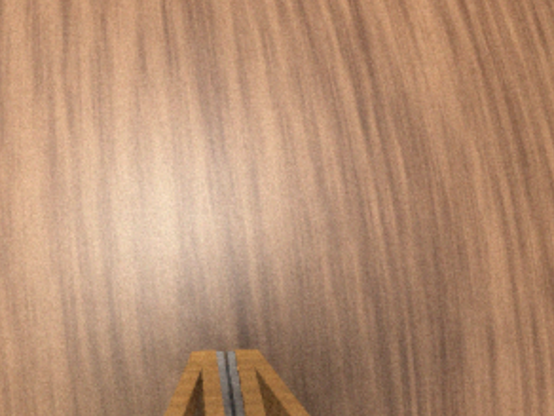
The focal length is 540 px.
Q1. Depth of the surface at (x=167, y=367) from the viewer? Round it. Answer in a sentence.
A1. The camera is 4 inches from the surface at (x=167, y=367).

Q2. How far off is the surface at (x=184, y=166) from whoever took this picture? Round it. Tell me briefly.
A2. Looks like 5 inches.

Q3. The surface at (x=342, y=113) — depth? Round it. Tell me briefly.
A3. Depth: 5 inches.

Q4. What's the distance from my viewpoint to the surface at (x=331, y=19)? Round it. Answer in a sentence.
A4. It's roughly 5 inches from the lens.

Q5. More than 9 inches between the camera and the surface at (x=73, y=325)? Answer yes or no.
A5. No

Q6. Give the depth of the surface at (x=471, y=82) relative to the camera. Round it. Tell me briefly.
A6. Around 5 inches.

